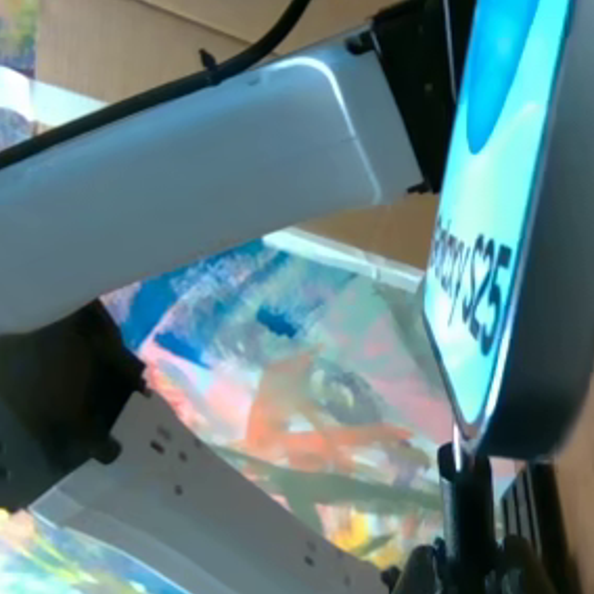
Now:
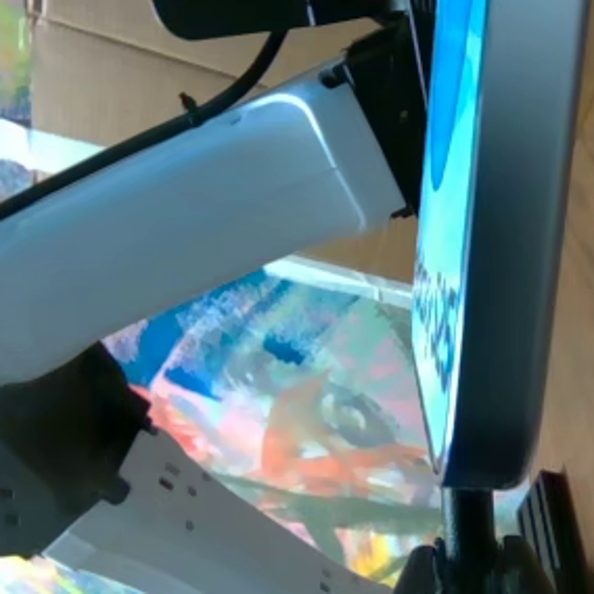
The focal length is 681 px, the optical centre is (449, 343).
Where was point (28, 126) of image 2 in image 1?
[31, 76]
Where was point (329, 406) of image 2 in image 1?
[318, 382]
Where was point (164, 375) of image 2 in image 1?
[154, 339]
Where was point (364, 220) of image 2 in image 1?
[380, 193]
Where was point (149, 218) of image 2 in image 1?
[160, 175]
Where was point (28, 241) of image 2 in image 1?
[34, 189]
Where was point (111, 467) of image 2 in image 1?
[103, 426]
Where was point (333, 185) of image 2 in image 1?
[351, 154]
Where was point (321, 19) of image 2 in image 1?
out of view
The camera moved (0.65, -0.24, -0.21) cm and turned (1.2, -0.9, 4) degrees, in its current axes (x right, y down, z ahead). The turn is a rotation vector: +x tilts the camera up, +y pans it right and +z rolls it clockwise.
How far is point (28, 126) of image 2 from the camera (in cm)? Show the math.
Same point in image 1: (31, 76)
Lens distortion: small
Corrected for the turn = (31, 76) rotated by (-1.2, 0.9, -4) degrees = (32, 124)
Shift in x = 32 - 28 = 4 px, too small to triangulate
Depth: about 78.3 cm
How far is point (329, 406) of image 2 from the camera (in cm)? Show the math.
Same point in image 1: (318, 382)
Lens distortion: small
Corrected for the turn = (318, 382) rotated by (-1.2, 0.9, -4) degrees = (332, 405)
Shift in x = 332 - 329 = 3 px, too small to triangulate
Depth: about 105.9 cm
